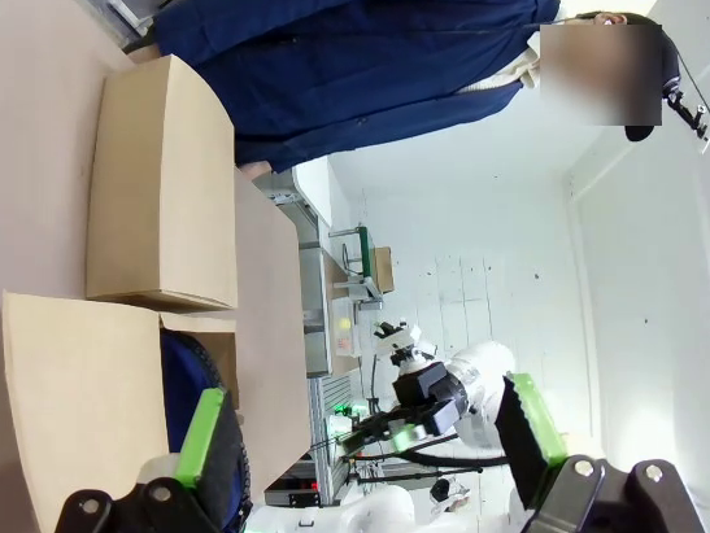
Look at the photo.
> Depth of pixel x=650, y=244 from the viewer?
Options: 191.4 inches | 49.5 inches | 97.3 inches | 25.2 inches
97.3 inches
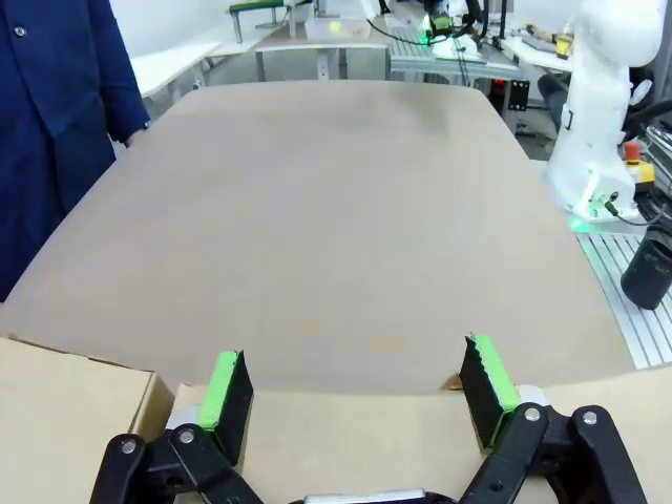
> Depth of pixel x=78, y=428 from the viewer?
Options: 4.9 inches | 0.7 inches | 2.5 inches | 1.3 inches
4.9 inches
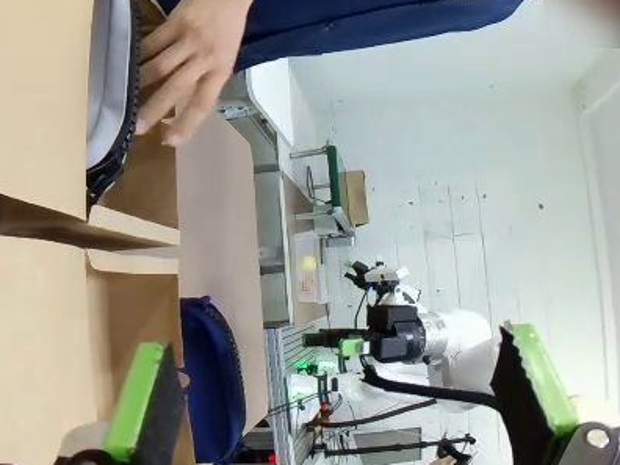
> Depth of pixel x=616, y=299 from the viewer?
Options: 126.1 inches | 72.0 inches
126.1 inches
